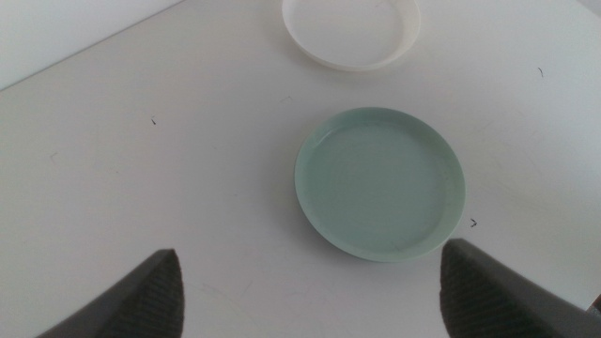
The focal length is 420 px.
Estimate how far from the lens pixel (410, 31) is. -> 61.4 centimetres
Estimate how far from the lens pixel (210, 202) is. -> 47.1 centimetres
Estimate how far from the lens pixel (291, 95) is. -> 56.0 centimetres
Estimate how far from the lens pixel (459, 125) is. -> 54.2 centimetres
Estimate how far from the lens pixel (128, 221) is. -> 45.6 centimetres
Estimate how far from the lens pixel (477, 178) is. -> 50.3 centimetres
